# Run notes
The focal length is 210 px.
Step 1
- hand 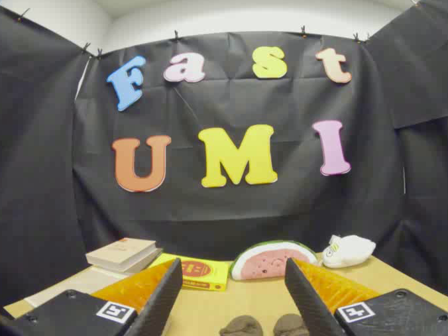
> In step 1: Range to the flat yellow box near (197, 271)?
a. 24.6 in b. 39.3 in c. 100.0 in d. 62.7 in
a
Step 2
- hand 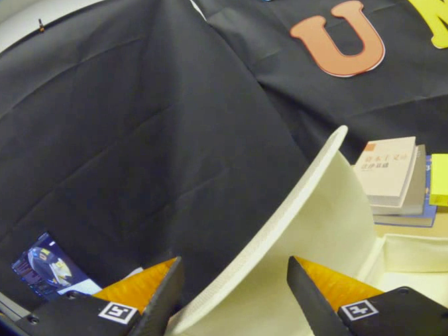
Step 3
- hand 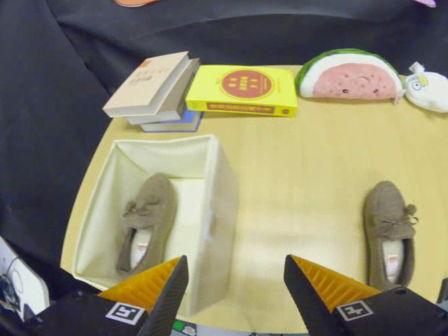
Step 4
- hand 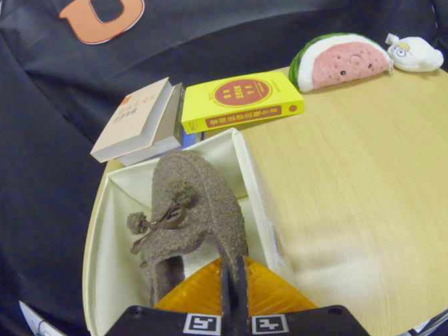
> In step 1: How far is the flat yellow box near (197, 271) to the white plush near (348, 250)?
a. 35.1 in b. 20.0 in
b
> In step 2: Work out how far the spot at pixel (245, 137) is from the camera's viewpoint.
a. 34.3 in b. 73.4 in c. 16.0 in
a
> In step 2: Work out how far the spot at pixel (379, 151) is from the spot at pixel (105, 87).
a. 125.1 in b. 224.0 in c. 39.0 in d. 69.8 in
c
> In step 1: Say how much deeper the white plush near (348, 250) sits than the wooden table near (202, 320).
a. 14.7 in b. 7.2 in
b
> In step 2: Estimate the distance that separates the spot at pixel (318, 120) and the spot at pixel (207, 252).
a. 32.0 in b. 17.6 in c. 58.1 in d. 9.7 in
a
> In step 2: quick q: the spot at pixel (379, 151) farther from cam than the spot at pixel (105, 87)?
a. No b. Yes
a
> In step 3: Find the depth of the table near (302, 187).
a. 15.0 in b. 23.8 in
a
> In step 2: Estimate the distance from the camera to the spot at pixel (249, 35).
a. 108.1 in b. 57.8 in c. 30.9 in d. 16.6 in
c
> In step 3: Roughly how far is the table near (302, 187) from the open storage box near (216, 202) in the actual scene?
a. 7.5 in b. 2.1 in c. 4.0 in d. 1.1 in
a
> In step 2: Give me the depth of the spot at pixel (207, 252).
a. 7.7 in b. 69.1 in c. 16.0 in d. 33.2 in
d
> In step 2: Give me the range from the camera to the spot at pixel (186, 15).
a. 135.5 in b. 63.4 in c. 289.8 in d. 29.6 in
d
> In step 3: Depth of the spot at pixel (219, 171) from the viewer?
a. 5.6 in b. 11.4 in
b
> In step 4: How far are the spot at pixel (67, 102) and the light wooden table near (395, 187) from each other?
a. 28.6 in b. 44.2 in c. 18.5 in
b
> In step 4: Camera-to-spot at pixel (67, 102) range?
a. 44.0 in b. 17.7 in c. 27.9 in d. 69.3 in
c
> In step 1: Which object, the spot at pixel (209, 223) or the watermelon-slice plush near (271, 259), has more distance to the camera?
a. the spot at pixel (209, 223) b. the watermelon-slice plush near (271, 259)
a
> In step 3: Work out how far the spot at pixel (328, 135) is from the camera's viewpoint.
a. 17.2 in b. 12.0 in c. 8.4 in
a
